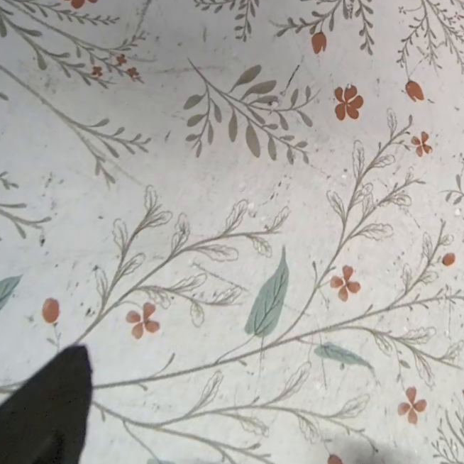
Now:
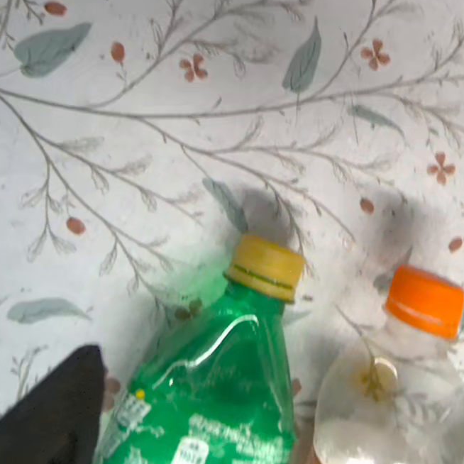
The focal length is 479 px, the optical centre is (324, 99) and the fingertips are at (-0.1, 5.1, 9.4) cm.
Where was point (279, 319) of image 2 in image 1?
out of view
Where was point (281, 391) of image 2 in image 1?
out of view
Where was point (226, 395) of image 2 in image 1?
out of view
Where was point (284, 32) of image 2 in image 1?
[248, 266]
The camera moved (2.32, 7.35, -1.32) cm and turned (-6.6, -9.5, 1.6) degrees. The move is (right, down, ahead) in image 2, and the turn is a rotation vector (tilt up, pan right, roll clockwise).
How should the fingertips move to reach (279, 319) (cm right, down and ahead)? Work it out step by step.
Match in image 1: out of view, so can't triangulate
Depth by eye ≈ 19.6 cm
Right of the camera ≈ -1.8 cm
Down from the camera ≈ 8.4 cm
From the fingertips = (right, down, depth) - fingertips = (-1.8, 8.4, 19.6) - (-0.1, 5.1, 9.4) = (-1.7, 3.3, 10.2) cm
Between the fingers? no
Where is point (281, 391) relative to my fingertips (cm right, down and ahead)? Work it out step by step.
Match in image 1: out of view, so can't triangulate
Depth by eye ≈ 18.9 cm
Right of the camera ≈ -1.7 cm
Down from the camera ≈ 10.8 cm
From the fingertips = (right, down, depth) - fingertips = (-1.7, 10.8, 18.9) - (-0.1, 5.1, 9.4) = (-1.6, 5.7, 9.5) cm
Between the fingers? no
